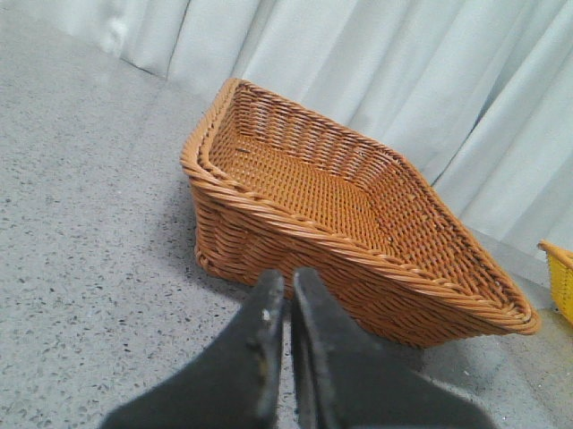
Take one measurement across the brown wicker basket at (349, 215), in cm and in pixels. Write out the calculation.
True size ≈ 23.5 cm
Edges: (182, 155), (539, 320)
Apparent size = √((539 - 182)² + (320 - 155)²) = 393 px
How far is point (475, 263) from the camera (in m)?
0.344
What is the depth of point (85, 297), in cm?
21.0
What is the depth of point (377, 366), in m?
0.068
